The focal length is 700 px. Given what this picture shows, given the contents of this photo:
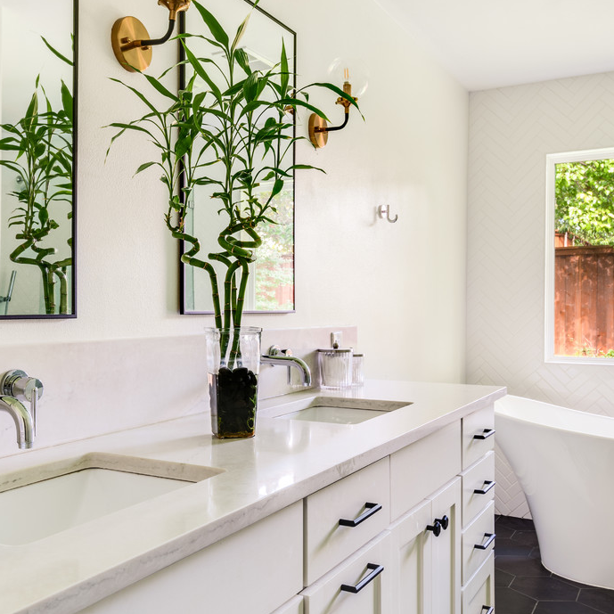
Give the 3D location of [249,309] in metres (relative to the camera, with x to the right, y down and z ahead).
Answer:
(-0.17, 0.01, 2.08)

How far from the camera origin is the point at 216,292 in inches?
58.9

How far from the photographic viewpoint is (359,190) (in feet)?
9.15

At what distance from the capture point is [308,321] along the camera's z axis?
2.41 m

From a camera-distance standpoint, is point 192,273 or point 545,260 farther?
point 545,260

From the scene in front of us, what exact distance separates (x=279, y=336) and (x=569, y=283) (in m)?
2.46

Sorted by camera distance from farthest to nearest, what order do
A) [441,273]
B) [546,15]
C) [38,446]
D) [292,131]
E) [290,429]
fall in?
[441,273]
[546,15]
[292,131]
[290,429]
[38,446]

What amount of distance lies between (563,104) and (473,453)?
2.65 m

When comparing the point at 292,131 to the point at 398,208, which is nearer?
the point at 292,131

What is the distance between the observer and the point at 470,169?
4225 millimetres

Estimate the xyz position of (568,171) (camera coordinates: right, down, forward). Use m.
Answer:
(1.48, -0.77, 4.07)

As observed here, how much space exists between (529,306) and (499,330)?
0.71 ft

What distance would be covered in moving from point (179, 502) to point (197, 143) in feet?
3.66

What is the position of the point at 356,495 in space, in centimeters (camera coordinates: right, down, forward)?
(9, 35, 131)

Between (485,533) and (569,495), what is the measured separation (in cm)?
100

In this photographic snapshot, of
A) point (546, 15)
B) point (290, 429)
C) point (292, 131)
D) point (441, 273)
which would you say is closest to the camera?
point (290, 429)

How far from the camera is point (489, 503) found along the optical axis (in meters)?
2.26

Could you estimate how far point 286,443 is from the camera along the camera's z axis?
1.39m

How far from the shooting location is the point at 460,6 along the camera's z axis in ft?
10.0

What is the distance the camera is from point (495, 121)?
13.6 feet

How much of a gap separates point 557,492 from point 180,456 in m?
2.30

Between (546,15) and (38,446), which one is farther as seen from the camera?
(546,15)

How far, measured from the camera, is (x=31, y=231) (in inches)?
52.6
